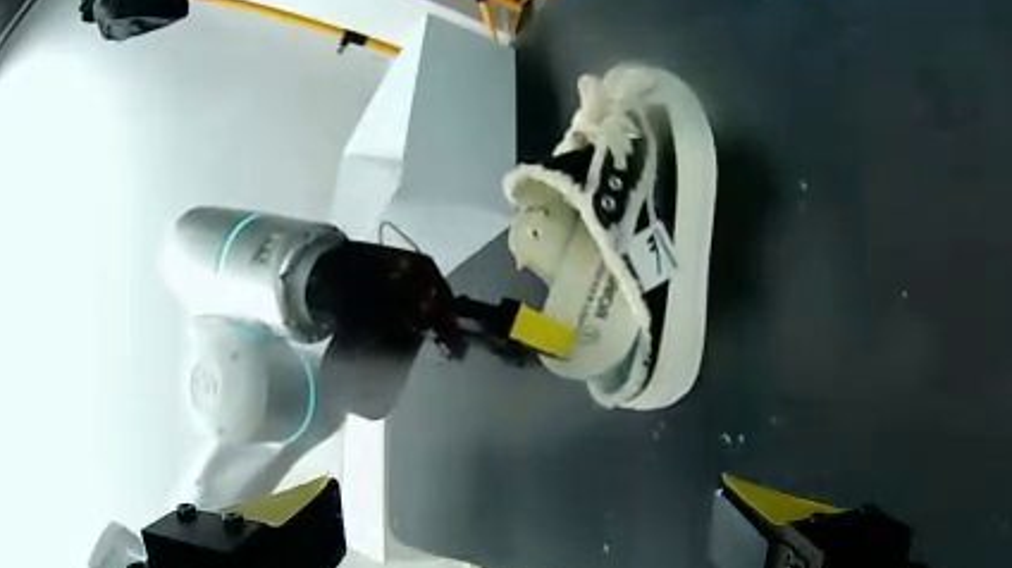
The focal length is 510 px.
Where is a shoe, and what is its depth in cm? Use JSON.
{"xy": [614, 215], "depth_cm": 29.7}
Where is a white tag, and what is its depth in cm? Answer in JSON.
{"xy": [652, 256], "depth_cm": 30.3}
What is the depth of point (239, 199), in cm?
150.7
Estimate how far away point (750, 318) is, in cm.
29.3
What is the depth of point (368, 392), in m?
0.319
